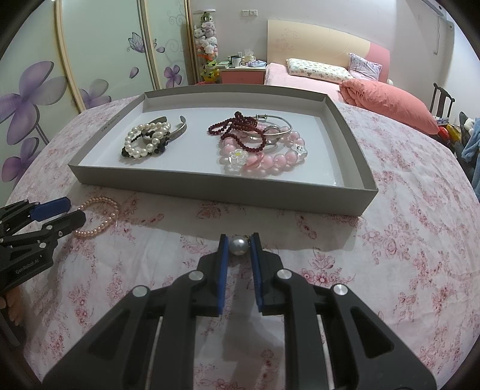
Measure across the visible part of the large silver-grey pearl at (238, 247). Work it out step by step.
True size: about 1.3 cm
Opposite edges: (238, 235), (238, 255)
Apparent size = 255 - 235 = 20 px
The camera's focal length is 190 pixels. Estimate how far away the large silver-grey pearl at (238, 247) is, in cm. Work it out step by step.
Depth = focal length * true size / apparent size = 190 * 1.3 / 20 = 12.3 cm
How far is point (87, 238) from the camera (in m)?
0.129
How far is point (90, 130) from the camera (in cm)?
28.0
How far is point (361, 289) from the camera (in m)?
0.098
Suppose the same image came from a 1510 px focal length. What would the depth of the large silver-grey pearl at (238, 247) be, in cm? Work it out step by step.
Depth = focal length * true size / apparent size = 1510 * 1.3 / 20 = 98.2 cm
